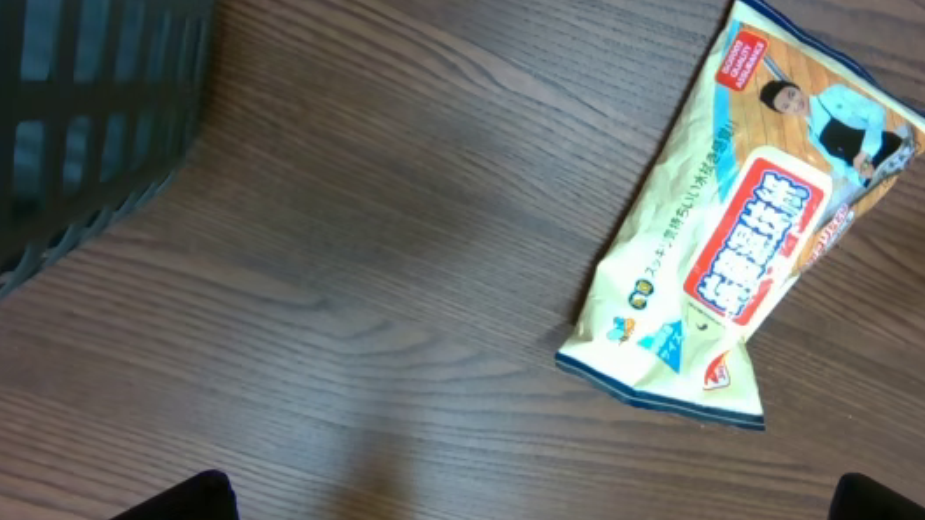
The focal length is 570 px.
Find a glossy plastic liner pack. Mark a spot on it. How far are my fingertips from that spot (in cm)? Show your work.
Where the fingertips would meet: pixel (519, 504), depth ≈ 9.5 cm
Glossy plastic liner pack: pixel (792, 144), depth ≈ 30.2 cm
Forward = object depth − fingertip depth = 30.2 − 9.5 = 20.7 cm
Right of the fingertips ≈ 14.4 cm
Down from the fingertips ≈ -11.8 cm
Straight-line distance = √(forward² + right² + down²) = √(20.7² + 14.4² + (-11.8)²) = 27.8 cm
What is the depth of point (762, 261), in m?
0.31
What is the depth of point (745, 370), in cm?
34.3
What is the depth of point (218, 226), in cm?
31.2
